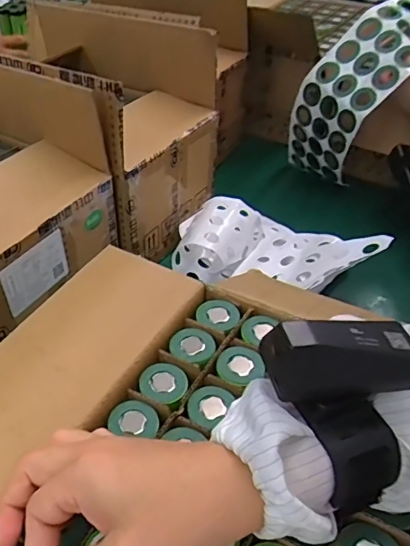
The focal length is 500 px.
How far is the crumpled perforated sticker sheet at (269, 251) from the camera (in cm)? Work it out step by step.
Edges: (172, 268), (393, 238)
Actual size ~ 28.2 cm
Size in the image = sqrt((393 - 172)**2 + (268 - 238)**2) = 223 px
Distance from the camera = focal length * actual size / size in the image = 500 * 28.2 / 223 = 63.2 cm
